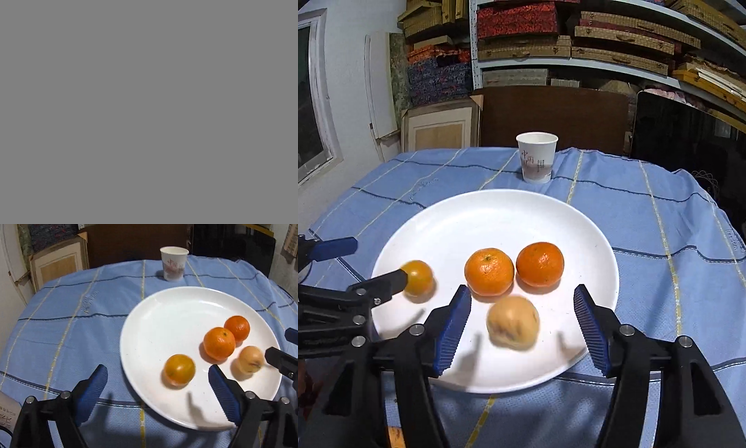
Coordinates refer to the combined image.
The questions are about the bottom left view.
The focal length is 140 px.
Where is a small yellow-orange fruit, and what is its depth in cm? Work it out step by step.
Location: (179, 369)
Opposite edges: (163, 366), (194, 374)
Apparent size = sqrt((194 - 163)^2 + (374 - 366)^2) = 32 px
Physical size: about 3.6 cm
Depth = focal length * physical size / apparent size = 140 * 3.6 / 32 = 15.8 cm
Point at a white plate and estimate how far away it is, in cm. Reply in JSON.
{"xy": [159, 320], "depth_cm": 23.6}
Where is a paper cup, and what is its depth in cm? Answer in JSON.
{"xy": [174, 263], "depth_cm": 31.4}
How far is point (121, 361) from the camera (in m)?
0.20
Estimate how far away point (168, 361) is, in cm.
15.5
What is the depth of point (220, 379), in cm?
8.8
